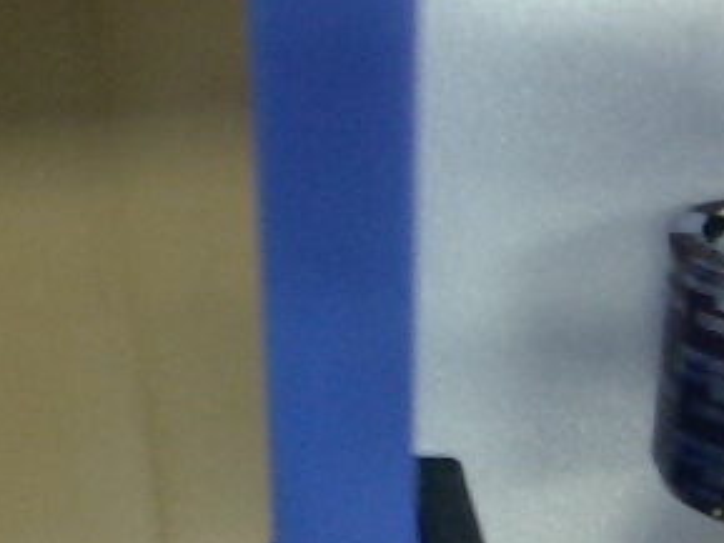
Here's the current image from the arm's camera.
1. ok so the spot at pixel (156, 539) and the spot at pixel (494, 201), which one is further away from the camera in this shot
spot at pixel (156, 539)
2. Is the spot at pixel (236, 248) in excess of 0.2m from the lens?
yes
3. Check which of the spot at pixel (194, 404) and the spot at pixel (31, 36) is farther from the camera.
spot at pixel (194, 404)
4. depth from camera for the spot at pixel (108, 161)
I need it in m.
0.347
